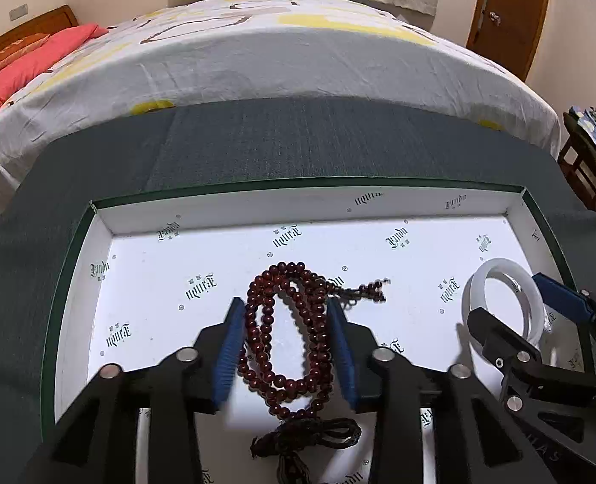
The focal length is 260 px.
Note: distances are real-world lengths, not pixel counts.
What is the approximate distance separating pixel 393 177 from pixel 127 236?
17.6 centimetres

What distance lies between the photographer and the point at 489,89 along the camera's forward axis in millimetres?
301

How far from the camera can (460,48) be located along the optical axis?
1.292 ft

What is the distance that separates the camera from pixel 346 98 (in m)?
0.317

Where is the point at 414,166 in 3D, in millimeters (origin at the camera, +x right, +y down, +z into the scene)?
(116, -74, 236)

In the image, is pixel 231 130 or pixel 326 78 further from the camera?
pixel 326 78

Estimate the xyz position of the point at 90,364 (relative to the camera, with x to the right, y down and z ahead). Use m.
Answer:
(-0.118, 0.071, 0.104)

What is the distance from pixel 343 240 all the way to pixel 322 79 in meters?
0.266

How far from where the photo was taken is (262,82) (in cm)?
30.7

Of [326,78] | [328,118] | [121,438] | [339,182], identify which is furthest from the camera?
[326,78]

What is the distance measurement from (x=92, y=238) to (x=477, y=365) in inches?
9.71

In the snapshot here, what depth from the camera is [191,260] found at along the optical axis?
146 millimetres

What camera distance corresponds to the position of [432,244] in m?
0.160

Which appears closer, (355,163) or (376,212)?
(376,212)

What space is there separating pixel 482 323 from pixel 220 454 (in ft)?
0.475

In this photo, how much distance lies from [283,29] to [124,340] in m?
0.381

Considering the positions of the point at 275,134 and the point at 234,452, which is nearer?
the point at 234,452

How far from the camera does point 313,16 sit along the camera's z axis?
36.2cm

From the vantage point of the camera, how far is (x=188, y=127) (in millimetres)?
264

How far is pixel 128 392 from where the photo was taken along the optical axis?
0.200 feet

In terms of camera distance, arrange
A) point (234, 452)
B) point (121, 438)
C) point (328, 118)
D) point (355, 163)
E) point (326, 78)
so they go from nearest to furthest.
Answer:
1. point (121, 438)
2. point (234, 452)
3. point (355, 163)
4. point (328, 118)
5. point (326, 78)

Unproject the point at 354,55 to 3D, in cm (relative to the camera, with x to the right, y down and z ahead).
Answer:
(7.9, -25.2, 28.6)

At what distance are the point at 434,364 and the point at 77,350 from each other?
0.197 metres
